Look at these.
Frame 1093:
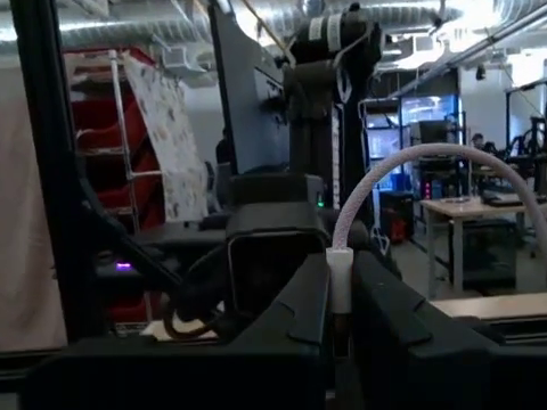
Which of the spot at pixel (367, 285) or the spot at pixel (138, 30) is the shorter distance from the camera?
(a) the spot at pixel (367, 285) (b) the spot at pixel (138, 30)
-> (a) the spot at pixel (367, 285)
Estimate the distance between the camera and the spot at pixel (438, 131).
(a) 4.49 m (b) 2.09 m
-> (a) 4.49 m
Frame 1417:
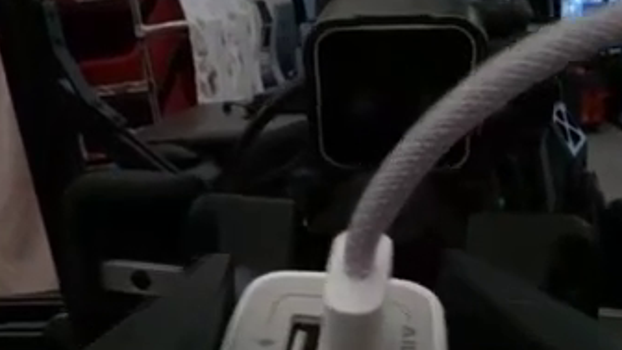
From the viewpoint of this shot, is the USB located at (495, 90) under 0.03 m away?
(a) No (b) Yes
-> (a) No
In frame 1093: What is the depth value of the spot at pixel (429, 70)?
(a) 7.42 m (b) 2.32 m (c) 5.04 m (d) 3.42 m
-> (c) 5.04 m
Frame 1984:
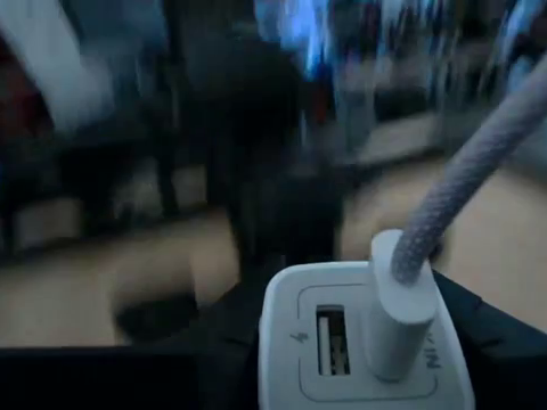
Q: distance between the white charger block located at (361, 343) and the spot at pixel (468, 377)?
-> 0.02 m
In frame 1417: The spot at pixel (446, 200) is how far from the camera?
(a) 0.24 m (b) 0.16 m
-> (b) 0.16 m
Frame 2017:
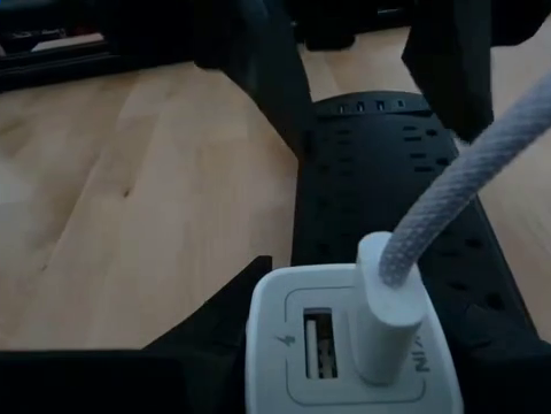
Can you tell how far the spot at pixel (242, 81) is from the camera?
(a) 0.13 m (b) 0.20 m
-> (a) 0.13 m
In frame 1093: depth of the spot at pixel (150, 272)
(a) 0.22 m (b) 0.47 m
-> (b) 0.47 m
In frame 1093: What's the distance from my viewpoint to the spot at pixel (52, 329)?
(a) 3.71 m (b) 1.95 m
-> (b) 1.95 m
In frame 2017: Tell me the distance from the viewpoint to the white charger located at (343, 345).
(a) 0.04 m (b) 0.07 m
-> (b) 0.07 m
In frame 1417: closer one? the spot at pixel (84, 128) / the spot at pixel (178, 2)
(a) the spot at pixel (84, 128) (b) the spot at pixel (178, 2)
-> (a) the spot at pixel (84, 128)
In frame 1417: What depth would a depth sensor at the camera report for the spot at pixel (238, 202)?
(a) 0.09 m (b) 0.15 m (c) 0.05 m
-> (b) 0.15 m
